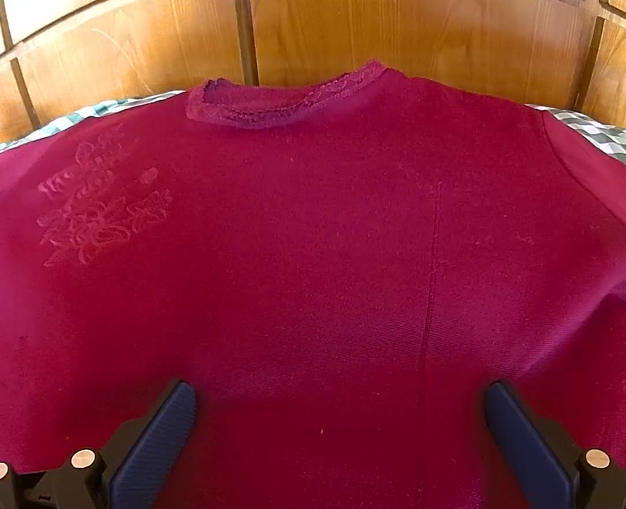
nearer the camera? the dark red long-sleeved sweater @ (319, 259) or the panelled wooden headboard @ (400, 17)
the dark red long-sleeved sweater
What's the depth to point (124, 306) in cm? No need to be exact. Don't use digits.
thirteen centimetres
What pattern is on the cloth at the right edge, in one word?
Checked
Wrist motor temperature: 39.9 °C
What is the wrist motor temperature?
The wrist motor temperature is 39.9 °C.
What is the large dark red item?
A top with embroidery
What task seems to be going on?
Handling or folding clothing
